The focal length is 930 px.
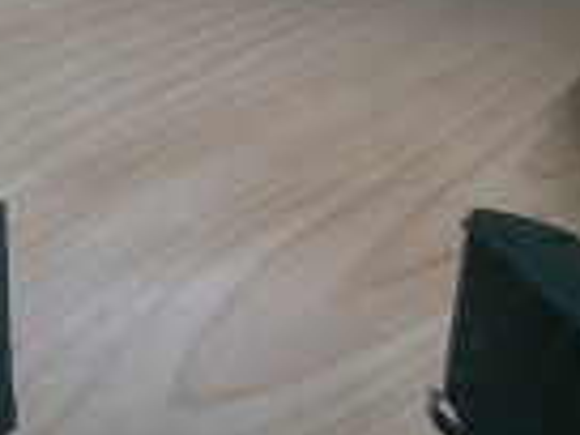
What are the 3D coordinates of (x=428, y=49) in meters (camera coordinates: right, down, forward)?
(0.029, -0.036, 0.206)

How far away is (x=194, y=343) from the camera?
0.143m

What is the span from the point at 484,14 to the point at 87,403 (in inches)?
5.33

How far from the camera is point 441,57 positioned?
0.205 meters

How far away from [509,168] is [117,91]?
7.8 cm

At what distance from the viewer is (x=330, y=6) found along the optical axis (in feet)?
0.674

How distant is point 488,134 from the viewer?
194 mm

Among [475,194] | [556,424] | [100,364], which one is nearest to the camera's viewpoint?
[556,424]

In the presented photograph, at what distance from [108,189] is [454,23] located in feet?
0.314

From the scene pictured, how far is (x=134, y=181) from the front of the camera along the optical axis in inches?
6.28

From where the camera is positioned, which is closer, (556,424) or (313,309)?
(556,424)

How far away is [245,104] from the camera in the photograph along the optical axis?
179 millimetres

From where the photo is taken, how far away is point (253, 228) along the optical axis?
0.161m

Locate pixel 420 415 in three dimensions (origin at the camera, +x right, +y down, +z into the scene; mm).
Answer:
(20, 31, 148)

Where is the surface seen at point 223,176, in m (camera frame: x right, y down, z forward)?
(-0.012, -0.007, 0.167)

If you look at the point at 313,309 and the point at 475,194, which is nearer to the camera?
the point at 313,309

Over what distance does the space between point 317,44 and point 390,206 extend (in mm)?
42

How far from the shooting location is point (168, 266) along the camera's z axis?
0.495 feet

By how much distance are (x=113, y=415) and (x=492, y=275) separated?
6.3 cm

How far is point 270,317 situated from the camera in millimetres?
151

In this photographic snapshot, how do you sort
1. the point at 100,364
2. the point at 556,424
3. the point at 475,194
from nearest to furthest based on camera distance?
the point at 556,424, the point at 100,364, the point at 475,194

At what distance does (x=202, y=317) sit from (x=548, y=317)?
7.1 cm
